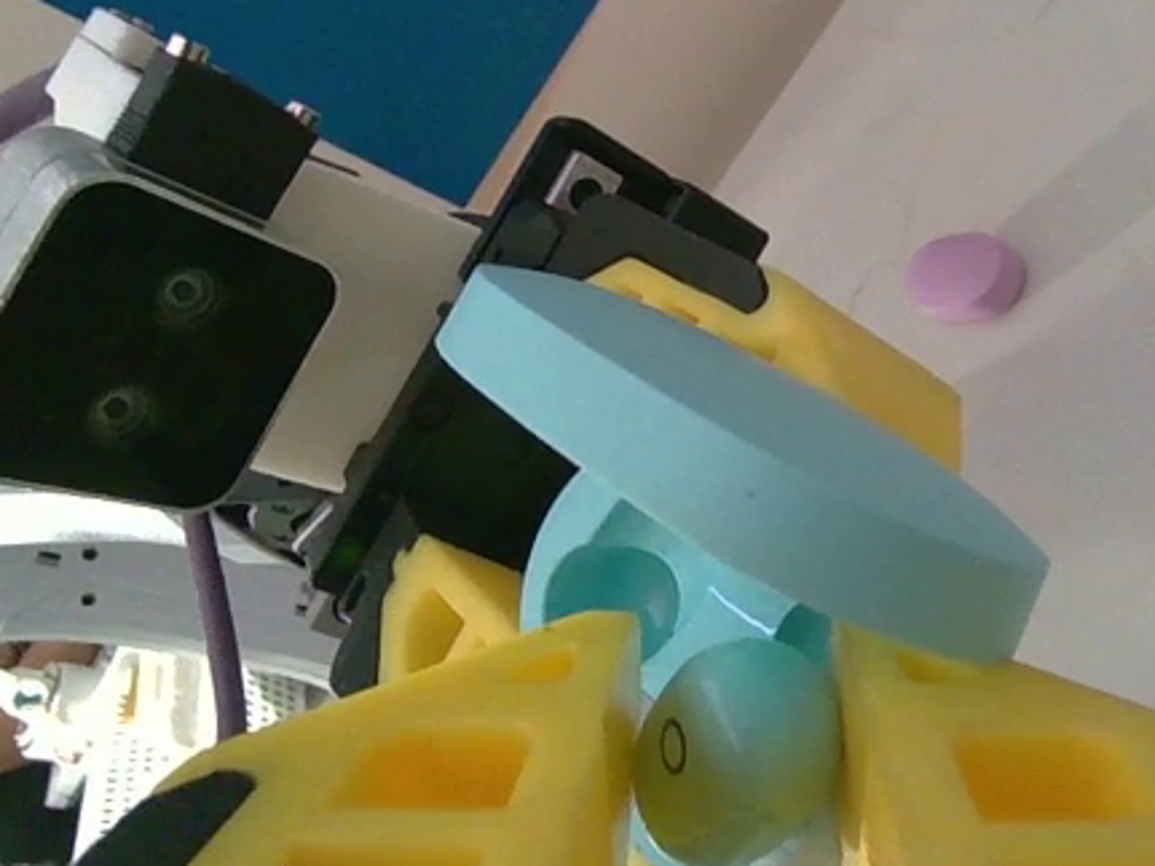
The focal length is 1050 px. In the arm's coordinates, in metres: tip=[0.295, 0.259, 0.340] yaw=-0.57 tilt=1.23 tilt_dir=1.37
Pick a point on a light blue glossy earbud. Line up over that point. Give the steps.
Light blue glossy earbud: at (738, 754)
Where the gripper would land: (781, 674)
Error right in the image: about 0.009 m (as if seen from straight overhead; perspective puts the point's pixel left of the landing spot)
Error up in the image: about -0.010 m
Image right, in the arm's axes = (cos(yaw), sin(yaw)) = (cos(-0.57), sin(-0.57)) = (0.842, -0.540)
Image up, in the arm's axes = (-sin(yaw), cos(yaw)) = (0.540, 0.842)
Move = error right * image right + error up * image up = 0.009 * (0.842, -0.540) + (-0.010) * (0.540, 0.842) = (0.002, -0.013) m
New position = tip + move = (0.295, 0.259) + (0.002, -0.013) = (0.297, 0.246) m
Distance to move = sqrt(0.002^2 + (-0.013)^2) = 0.013 m
Already lined up (within 0.02 m)? 0.013 < 0.02, so yes
